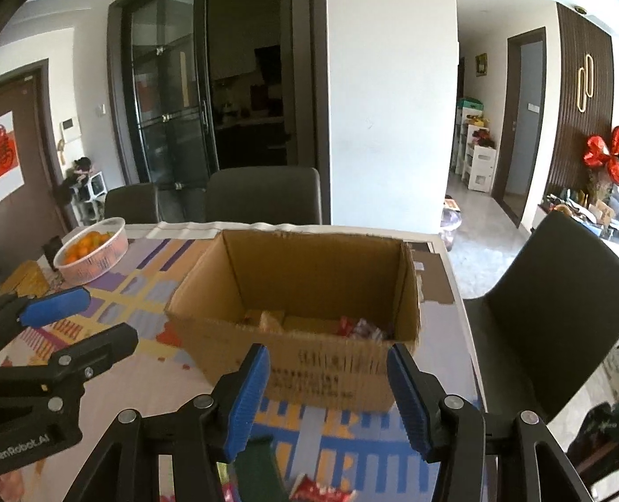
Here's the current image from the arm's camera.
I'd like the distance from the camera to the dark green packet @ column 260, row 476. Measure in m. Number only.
0.21

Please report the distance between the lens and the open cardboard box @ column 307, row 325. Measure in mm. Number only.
387

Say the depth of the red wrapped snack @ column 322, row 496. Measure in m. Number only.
0.18

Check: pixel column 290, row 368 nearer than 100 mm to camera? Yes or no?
No.

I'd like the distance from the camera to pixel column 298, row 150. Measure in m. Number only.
1.57

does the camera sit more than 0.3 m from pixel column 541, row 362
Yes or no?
Yes.

